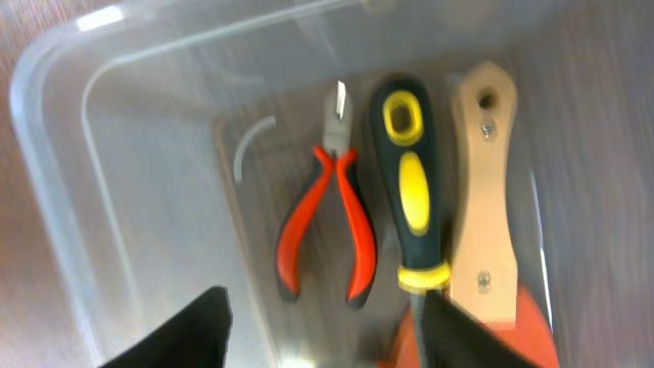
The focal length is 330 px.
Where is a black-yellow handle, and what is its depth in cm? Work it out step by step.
Location: (401, 108)
Edge pixels: (385, 189), (438, 181)
Size in the image = sqrt((438 - 385)^2 + (189 - 181)^2) = 54 px
Real size ≈ 2.4 cm
Depth = focal length * real size / size in the image = 330 * 2.4 / 54 = 14.7 cm
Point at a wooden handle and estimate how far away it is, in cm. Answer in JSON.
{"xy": [484, 98], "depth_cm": 15.7}
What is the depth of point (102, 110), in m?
0.178
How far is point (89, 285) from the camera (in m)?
0.189
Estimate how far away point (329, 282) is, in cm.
18.8
